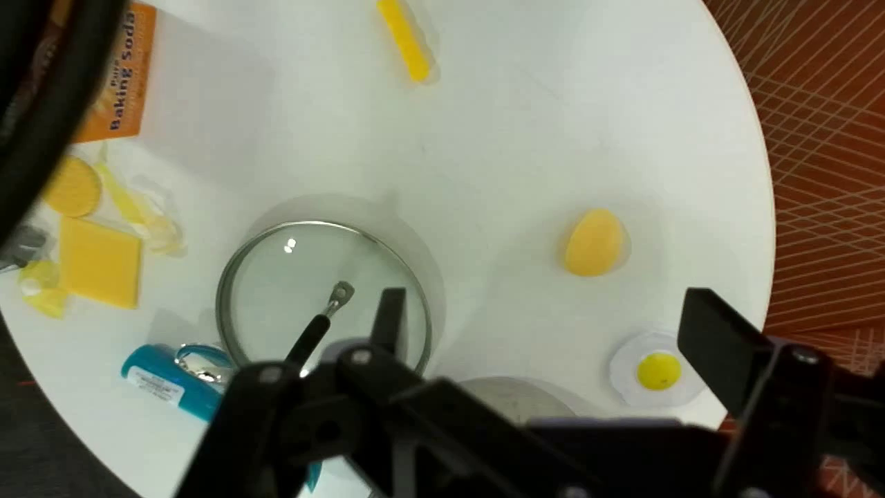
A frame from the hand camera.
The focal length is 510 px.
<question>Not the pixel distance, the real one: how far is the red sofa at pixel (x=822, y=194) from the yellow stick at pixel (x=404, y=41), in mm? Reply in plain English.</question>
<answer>A straight line from the red sofa to the yellow stick would be 555 millimetres long.</answer>
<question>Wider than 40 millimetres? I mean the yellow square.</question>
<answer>yes</answer>
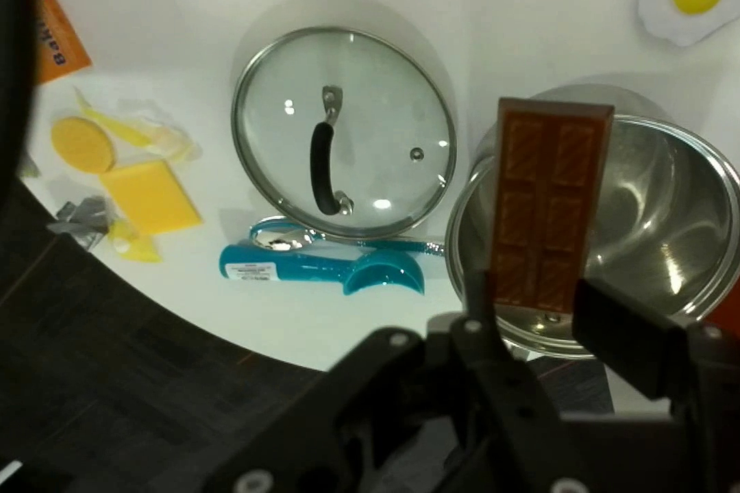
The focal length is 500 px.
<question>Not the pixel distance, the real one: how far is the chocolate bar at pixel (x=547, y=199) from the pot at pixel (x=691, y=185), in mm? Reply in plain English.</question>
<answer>A straight line from the chocolate bar to the pot would be 234 millimetres long.</answer>
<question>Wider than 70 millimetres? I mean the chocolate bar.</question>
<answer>no</answer>
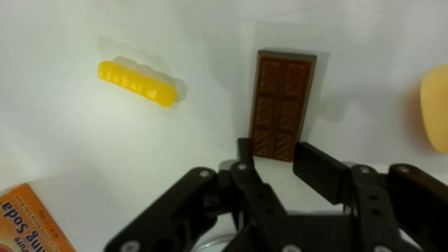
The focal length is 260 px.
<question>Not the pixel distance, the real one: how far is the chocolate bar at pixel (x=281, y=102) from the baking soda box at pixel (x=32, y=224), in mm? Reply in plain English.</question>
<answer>A straight line from the chocolate bar to the baking soda box would be 247 millimetres long.</answer>
